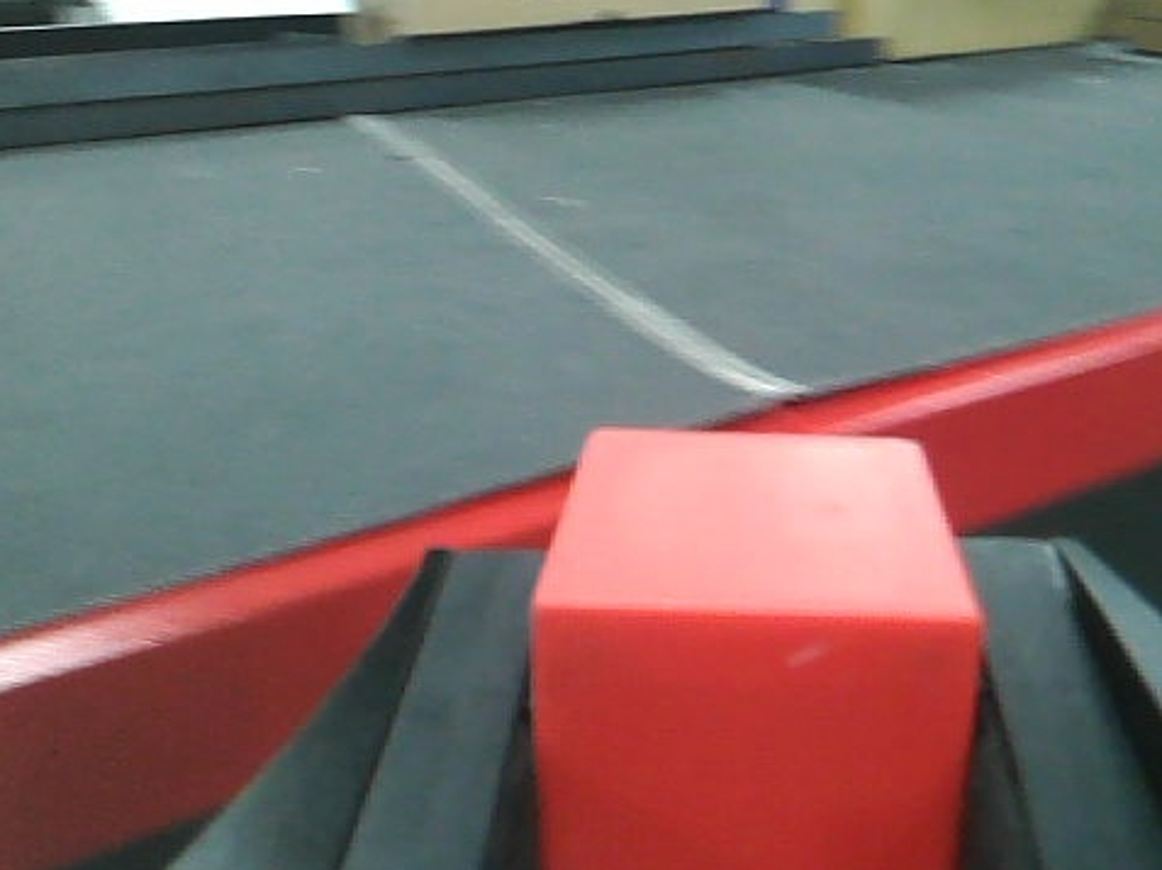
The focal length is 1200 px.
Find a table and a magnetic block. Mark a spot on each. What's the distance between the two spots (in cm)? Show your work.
Table: at (1126, 374), depth ≈ 77.8 cm
Magnetic block: at (758, 693), depth ≈ 9.1 cm
Difference across the image ≈ 25.1 cm
Depth difference = 77.8 − 9.1 = 68.7 cm
Distance = √(difference across the image² + depth difference²) = √(25.1² + 68.7²) = 73.1 cm
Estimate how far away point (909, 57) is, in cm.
211.4
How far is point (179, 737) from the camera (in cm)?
51.6
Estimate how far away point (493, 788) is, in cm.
8.0
